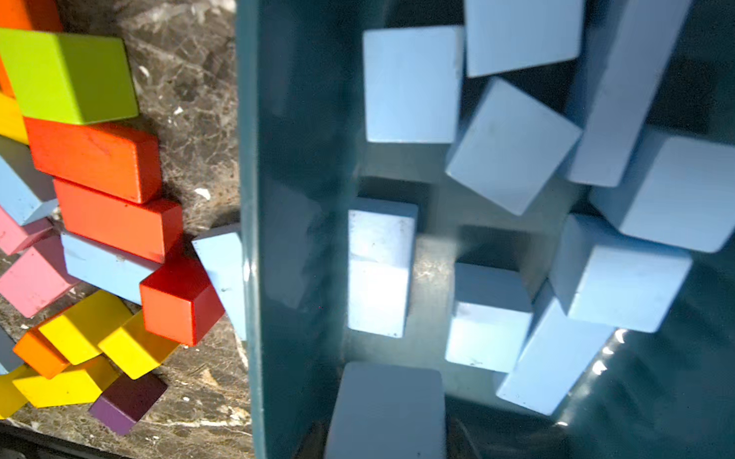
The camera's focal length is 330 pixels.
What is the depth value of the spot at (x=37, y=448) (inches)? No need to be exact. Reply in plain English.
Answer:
The spot at (x=37, y=448) is at a depth of 14 in.
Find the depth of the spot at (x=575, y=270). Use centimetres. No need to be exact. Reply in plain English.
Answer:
Relative to the camera, the spot at (x=575, y=270) sits at a depth of 12 cm.
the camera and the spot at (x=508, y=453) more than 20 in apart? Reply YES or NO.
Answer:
NO
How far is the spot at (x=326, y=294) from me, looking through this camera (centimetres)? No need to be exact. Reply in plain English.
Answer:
The spot at (x=326, y=294) appears at a camera distance of 16 cm.
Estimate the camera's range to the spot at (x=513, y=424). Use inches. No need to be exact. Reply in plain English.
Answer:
The spot at (x=513, y=424) sits 7 in from the camera.
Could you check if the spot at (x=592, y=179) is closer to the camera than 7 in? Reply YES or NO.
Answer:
YES
